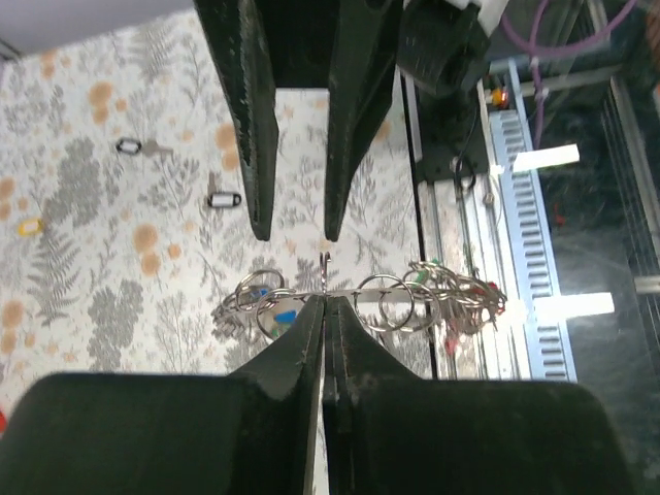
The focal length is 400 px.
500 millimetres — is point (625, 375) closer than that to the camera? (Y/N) Y
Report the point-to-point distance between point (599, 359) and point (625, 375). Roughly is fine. Best guess: 24 millimetres.
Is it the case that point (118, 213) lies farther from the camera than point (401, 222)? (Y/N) Y
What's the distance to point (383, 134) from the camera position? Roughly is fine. That's 498 millimetres.
